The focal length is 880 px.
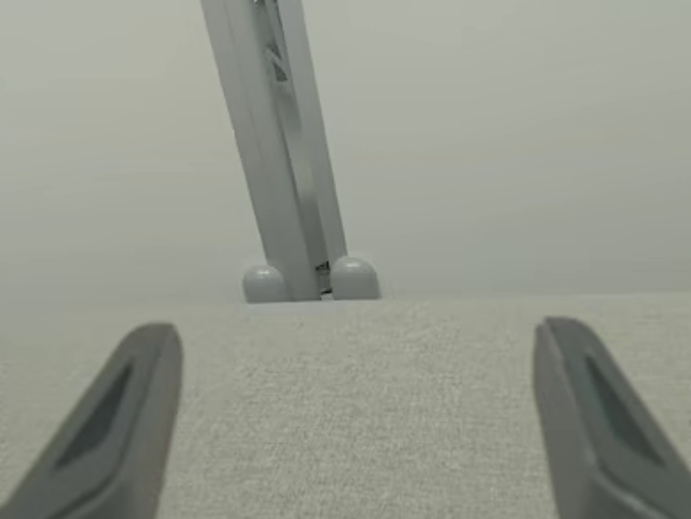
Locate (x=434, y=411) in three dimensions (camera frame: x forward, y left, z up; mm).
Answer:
(330, -33, -58)

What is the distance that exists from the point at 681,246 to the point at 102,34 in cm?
46.8

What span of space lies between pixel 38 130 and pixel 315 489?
534 mm

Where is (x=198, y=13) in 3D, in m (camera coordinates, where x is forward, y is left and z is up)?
(0.652, 0.110, 0.182)

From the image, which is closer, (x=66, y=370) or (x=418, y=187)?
(x=66, y=370)

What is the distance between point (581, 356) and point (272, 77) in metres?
0.60

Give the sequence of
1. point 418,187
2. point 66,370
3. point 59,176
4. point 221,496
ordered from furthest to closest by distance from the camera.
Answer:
point 59,176, point 418,187, point 66,370, point 221,496

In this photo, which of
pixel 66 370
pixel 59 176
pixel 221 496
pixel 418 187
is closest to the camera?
pixel 221 496

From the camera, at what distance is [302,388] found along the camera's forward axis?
359 mm

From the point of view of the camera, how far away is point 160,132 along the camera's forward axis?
2.323ft

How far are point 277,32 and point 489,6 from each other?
0.16 m

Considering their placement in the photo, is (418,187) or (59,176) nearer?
(418,187)

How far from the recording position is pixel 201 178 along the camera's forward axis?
0.72m

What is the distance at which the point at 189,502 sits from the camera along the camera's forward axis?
29.9 centimetres

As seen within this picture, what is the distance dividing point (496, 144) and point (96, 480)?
598mm

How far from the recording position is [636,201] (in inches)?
25.42

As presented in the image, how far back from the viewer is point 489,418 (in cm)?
32.1

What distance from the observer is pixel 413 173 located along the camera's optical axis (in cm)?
68.2

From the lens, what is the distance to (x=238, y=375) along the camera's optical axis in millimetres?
374

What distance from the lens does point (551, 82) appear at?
0.62m

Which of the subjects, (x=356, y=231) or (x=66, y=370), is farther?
(x=356, y=231)

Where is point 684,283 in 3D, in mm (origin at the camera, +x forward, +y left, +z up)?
(664, -257, -19)
